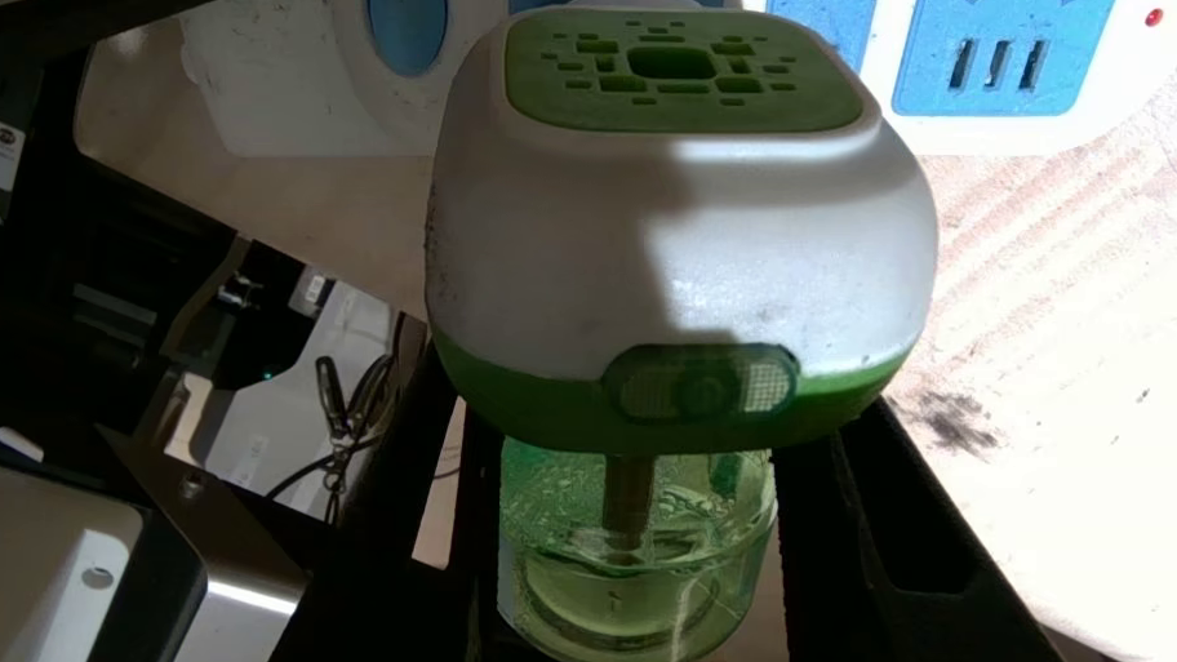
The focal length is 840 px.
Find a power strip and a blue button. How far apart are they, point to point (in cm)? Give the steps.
Power strip: at (1026, 134), depth ≈ 18.8 cm
Blue button: at (407, 7), depth ≈ 16.3 cm
Offset in the image plane ≈ 13.7 cm
Depth offset = 18.8 − 16.3 = 2.5 cm
Distance = √(offset in the image plane² + depth offset²) = √(13.7² + 2.5²) = 13.9 cm
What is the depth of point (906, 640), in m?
0.073
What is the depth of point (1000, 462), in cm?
24.7
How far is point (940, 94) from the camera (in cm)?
18.0
